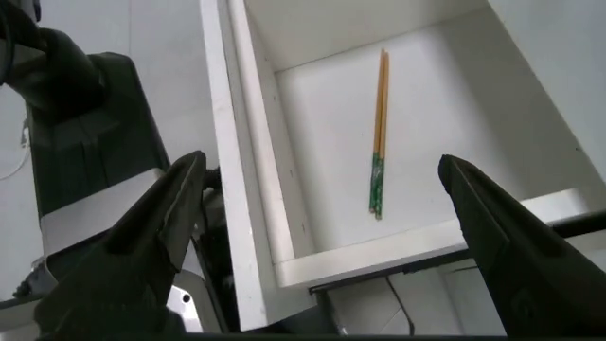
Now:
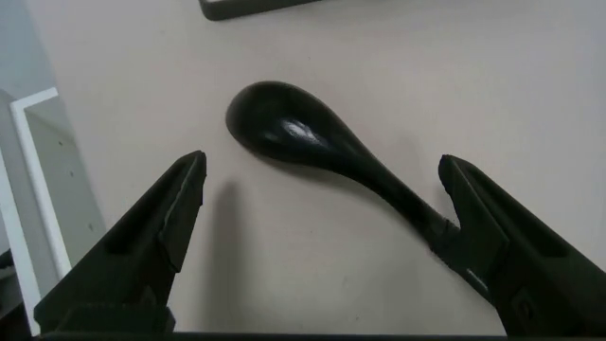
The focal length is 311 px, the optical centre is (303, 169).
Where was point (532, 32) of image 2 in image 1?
out of view
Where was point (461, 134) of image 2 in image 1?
out of view
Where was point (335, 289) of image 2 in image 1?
out of view
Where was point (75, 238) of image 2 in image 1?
[287, 177]
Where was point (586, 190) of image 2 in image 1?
out of view
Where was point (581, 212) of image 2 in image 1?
out of view
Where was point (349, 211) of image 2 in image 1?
out of view
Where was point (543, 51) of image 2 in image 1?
out of view
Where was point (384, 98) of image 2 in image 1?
out of view
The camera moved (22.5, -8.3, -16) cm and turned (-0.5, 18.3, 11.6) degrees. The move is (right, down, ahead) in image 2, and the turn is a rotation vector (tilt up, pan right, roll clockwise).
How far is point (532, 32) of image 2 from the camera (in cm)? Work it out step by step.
Match in image 1: out of view, so can't triangulate
Depth by eye ≈ 18.1 cm
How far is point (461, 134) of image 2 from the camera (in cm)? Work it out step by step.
Match in image 1: out of view, so can't triangulate
Depth by eye ≈ 14.6 cm
